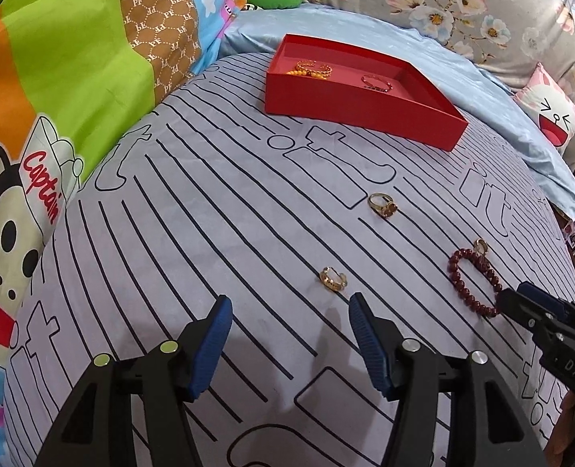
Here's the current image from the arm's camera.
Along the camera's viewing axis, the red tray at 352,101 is 22 centimetres out.
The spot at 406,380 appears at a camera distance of 6 centimetres.
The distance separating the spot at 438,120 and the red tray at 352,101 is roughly 11 centimetres.
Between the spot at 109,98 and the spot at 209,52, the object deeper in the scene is the spot at 209,52.
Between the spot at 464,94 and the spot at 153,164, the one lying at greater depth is the spot at 464,94.
